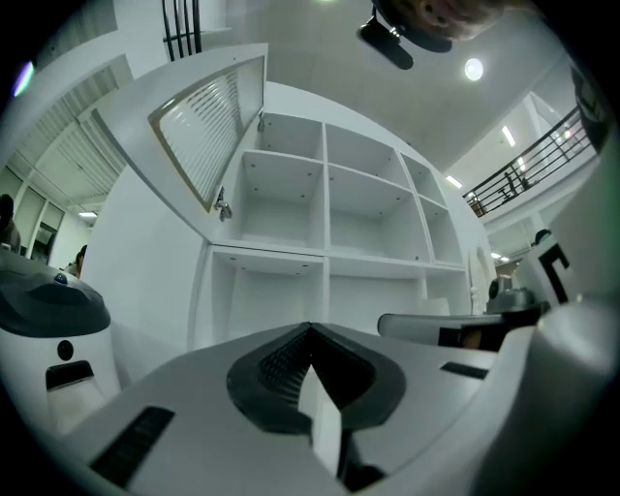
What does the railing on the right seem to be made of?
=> Dark metal
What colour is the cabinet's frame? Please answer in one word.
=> White
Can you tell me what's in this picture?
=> A fisheye view from a robot's gripper shows an empty white cabinet with an open door in a bright indoor space with railings overhead.
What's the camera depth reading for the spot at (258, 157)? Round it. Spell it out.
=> forty-two centimetres
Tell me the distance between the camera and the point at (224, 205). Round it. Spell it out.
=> thirty-two centimetres
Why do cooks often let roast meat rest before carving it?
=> Resting helps the meat hold on to more of its juices when it is cut.
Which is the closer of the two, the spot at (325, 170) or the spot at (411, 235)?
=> the spot at (325, 170)
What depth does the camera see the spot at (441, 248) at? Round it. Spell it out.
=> sixty centimetres
